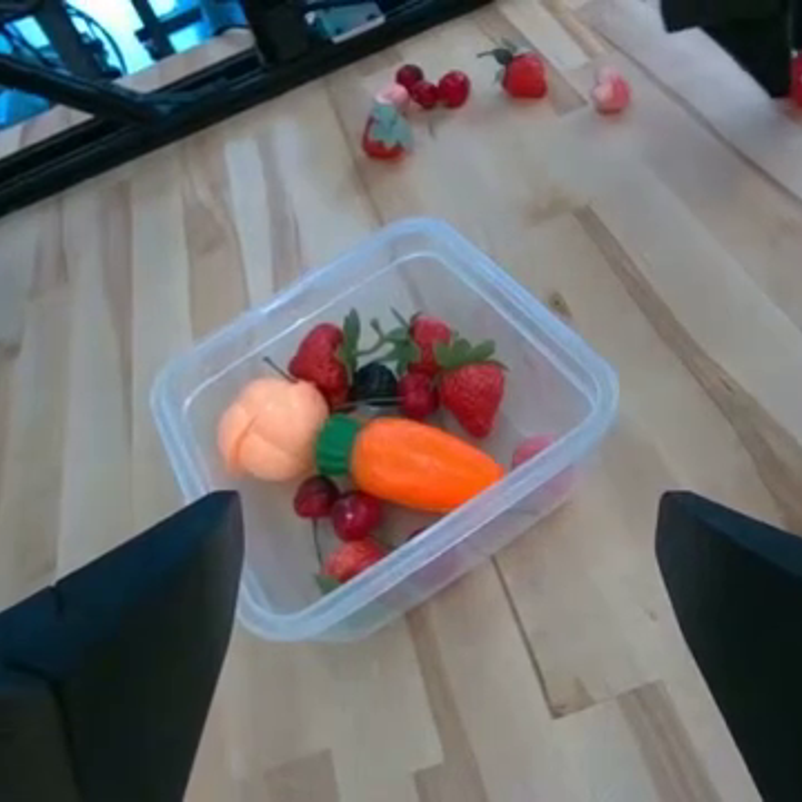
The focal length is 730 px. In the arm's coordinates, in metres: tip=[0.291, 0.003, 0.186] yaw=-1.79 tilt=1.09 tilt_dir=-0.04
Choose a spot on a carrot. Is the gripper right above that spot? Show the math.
Carrot: pixel (408, 460)
Going straight down, the gripper lands at: (606, 794)
Gap right in the picture ~ -0.060 m
Gap up in the picture ~ 0.129 m
Picture right, in the arm's axes = (cos(yaw), sin(yaw)) = (cos(-1.79), sin(-1.79)) = (-0.217, -0.976)
Picture up, in the arm's axes = (-sin(yaw), cos(yaw)) = (0.976, -0.217)
Move = gap right * picture right + gap up * picture up = -0.060 * (-0.217, -0.976) + 0.129 * (0.976, -0.217) = (0.139, 0.031) m
Goal = tip + move = (0.291, 0.003) + (0.139, 0.031) = (0.430, 0.034) m
Distance to move = sqrt(0.139**2 + 0.031**2) = 0.142 m
Lined up (within 0.02 m)? 0.142 >= 0.02, so no
